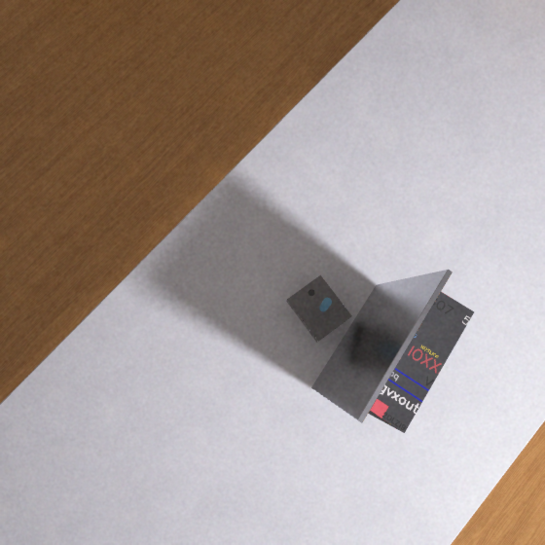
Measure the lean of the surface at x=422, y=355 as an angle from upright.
90°
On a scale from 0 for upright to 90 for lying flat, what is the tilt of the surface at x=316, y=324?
90°
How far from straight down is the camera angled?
12°
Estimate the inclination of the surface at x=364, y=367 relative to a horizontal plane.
79°
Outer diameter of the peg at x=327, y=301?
0.4 inches
